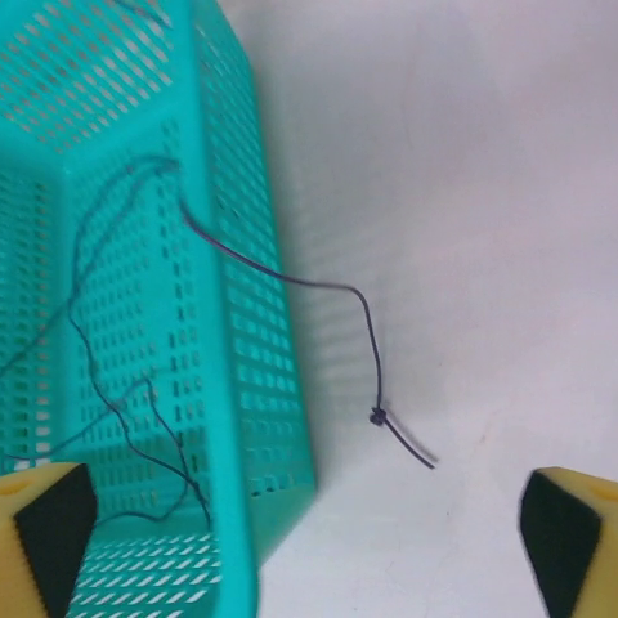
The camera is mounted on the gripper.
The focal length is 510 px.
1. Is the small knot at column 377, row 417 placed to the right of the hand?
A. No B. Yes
B
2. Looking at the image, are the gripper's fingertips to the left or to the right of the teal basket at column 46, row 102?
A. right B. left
A
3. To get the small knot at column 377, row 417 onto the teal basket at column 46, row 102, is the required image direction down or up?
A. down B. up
B
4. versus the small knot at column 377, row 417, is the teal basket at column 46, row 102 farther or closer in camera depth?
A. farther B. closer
A
